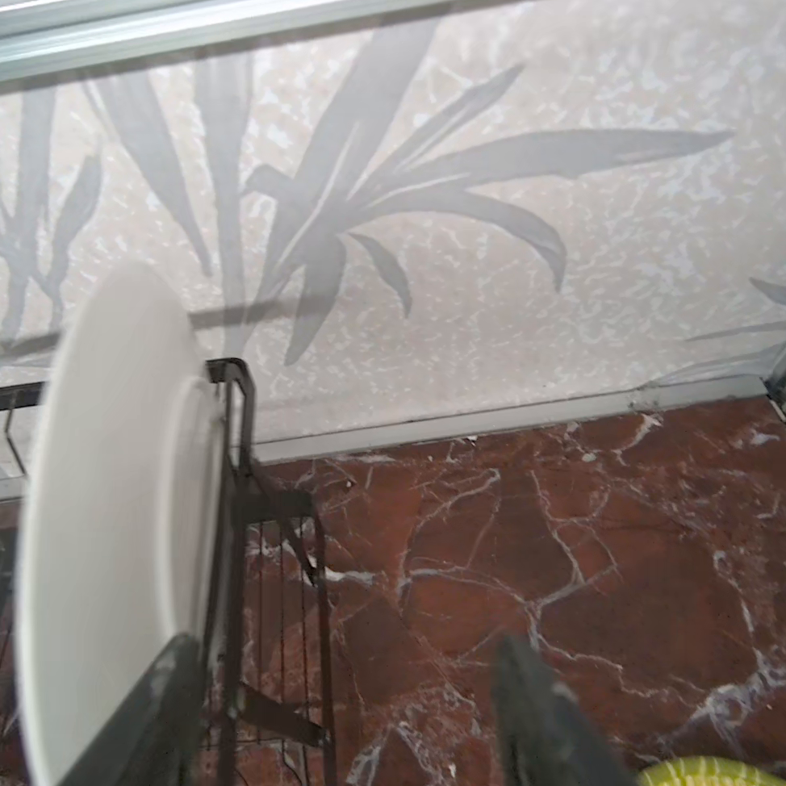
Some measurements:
side-to-side offset of the black dish rack at (185, 779) from fingertips -> 2.5 cm left
